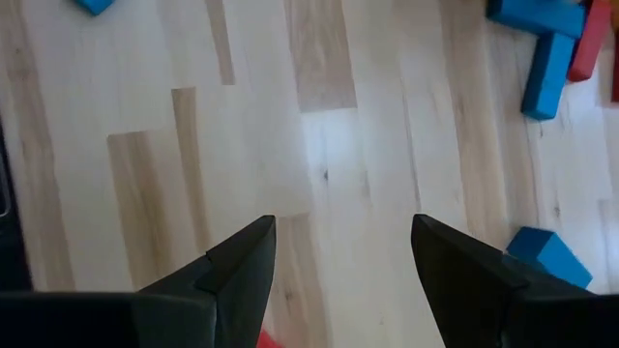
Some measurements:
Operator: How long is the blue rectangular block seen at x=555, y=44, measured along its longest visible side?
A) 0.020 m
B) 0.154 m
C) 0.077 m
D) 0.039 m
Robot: C)
